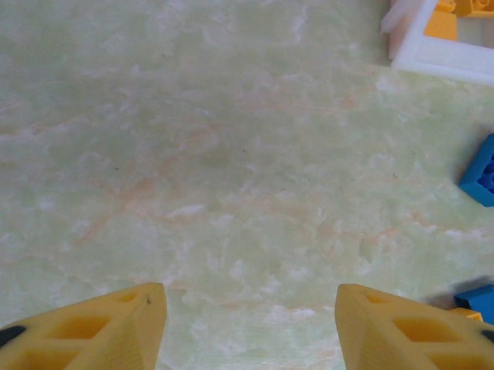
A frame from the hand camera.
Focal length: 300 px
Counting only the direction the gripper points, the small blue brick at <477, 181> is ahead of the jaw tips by 6.6 in.
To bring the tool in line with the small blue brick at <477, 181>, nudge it right.
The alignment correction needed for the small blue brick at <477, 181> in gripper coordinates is 7.8 in right and 2.1 in down.
